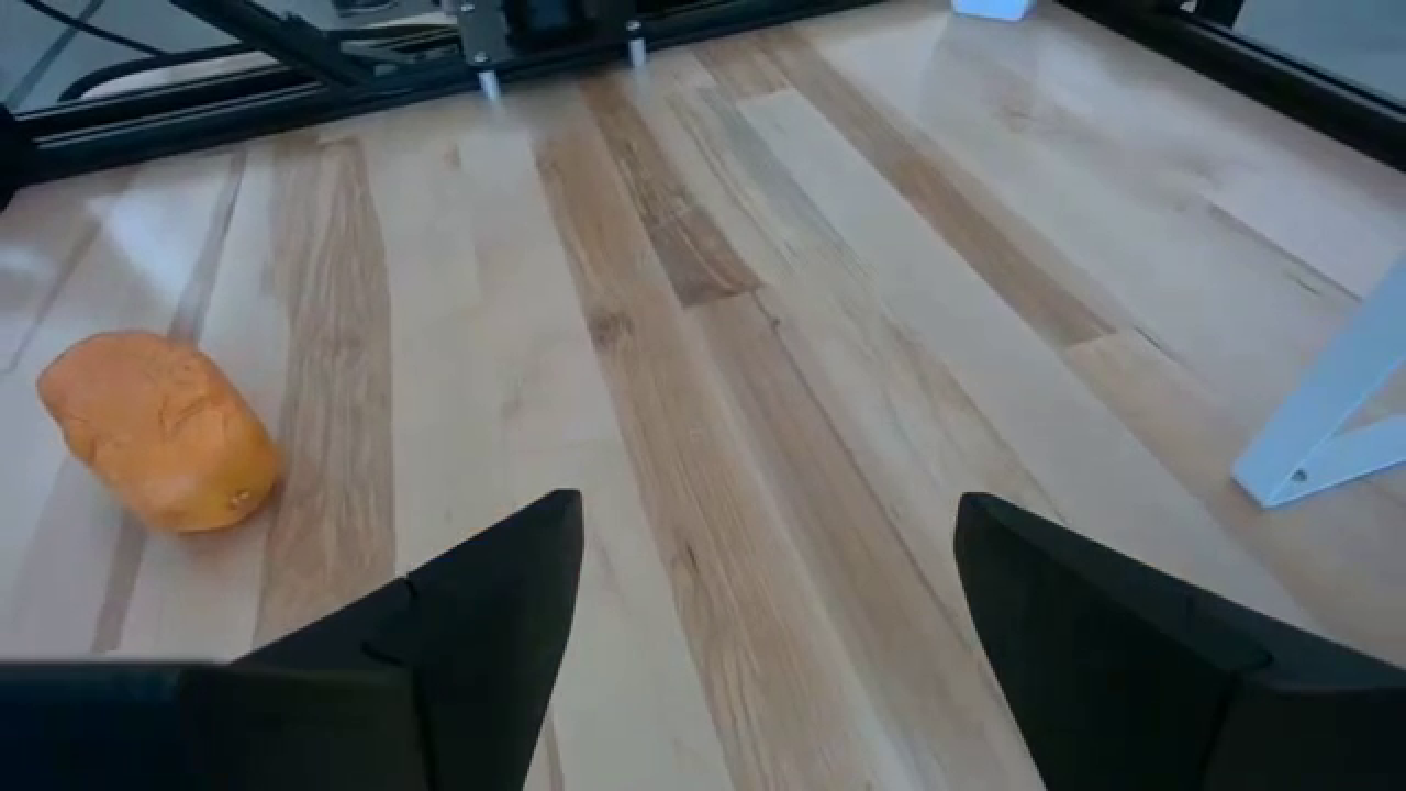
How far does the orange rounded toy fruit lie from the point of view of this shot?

about 230 mm

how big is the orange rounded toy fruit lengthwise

about 84 mm

